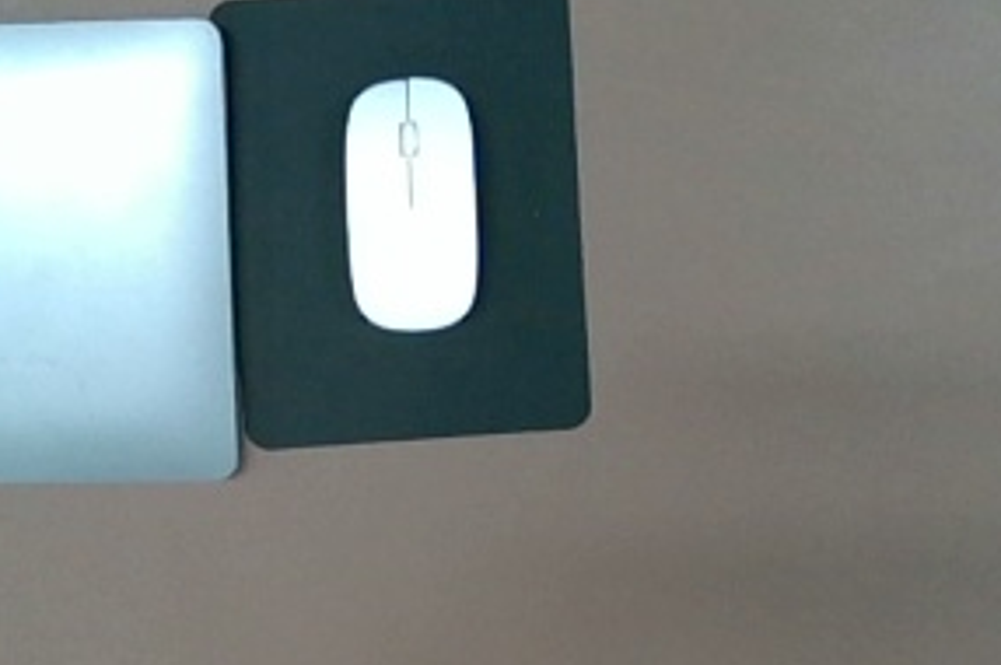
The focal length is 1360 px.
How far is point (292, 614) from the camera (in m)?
0.66
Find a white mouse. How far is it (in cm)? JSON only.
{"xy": [414, 187], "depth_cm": 62.0}
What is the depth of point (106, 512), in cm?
65.6
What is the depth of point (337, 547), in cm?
65.8
